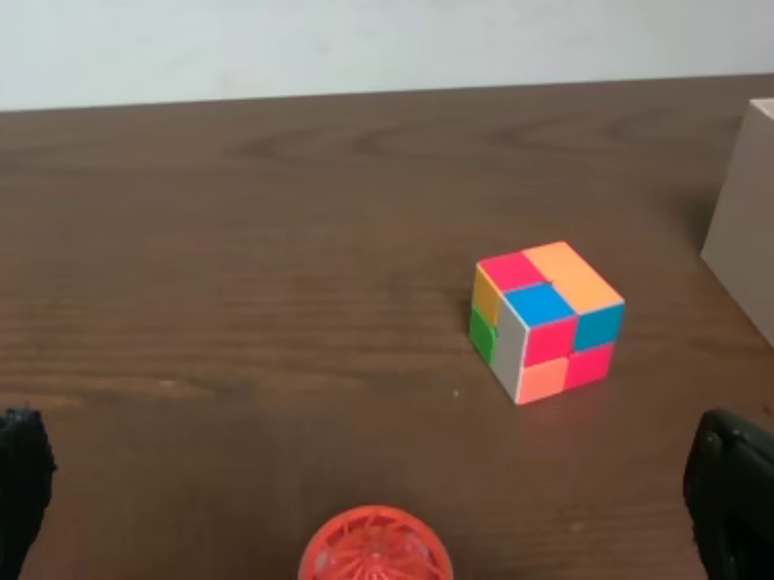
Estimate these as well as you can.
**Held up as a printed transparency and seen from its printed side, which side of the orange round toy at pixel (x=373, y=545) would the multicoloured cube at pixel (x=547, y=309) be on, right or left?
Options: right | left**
right

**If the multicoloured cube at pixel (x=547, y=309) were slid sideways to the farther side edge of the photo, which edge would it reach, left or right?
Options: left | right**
left

